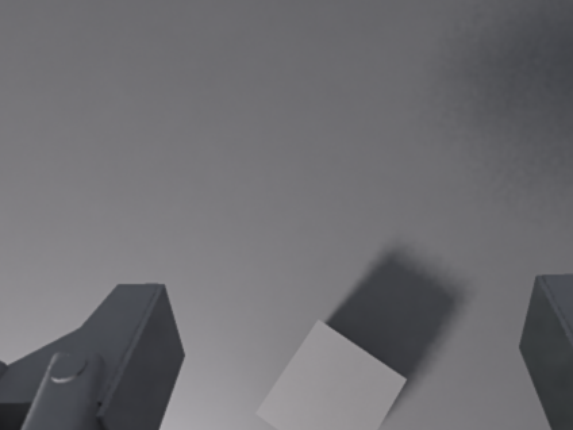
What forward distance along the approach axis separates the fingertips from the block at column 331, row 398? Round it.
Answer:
0.04 m from the fingertips.
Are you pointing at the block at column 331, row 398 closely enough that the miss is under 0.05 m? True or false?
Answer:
false
